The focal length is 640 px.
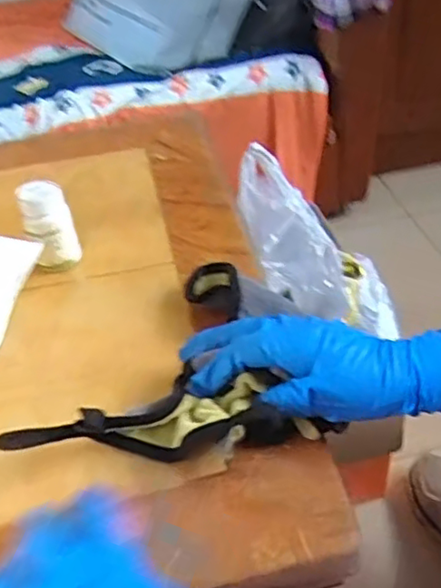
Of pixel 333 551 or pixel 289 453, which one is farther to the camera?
pixel 289 453

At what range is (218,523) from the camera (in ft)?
1.32

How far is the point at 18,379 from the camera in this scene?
1.680ft

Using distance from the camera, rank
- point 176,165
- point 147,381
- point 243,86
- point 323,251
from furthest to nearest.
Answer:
point 243,86 → point 176,165 → point 323,251 → point 147,381

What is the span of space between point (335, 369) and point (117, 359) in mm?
192

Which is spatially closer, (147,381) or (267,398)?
(267,398)

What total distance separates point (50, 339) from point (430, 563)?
0.57 m

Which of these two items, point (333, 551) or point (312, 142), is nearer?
point (333, 551)

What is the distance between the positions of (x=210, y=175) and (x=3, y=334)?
310mm

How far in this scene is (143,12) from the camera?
3.776 ft

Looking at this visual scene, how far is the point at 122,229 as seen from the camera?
0.67 metres

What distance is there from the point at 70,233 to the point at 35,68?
2.542 ft

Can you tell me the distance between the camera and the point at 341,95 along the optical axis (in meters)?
1.31

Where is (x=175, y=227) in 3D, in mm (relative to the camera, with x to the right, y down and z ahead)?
(-46, -69, 655)

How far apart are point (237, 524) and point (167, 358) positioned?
0.507 ft

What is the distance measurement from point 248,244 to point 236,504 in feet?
0.93

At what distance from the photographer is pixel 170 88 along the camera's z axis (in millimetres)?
1159

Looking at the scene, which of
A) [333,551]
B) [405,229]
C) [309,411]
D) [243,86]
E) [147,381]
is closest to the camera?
[333,551]

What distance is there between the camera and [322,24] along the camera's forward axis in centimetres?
120.3

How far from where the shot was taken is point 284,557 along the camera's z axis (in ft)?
1.25

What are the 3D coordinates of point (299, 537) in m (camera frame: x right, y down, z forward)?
(0.048, 0.147, 0.385)

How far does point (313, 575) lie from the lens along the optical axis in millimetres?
378

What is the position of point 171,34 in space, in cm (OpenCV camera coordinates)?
(-8.9, -47.8, 116.8)
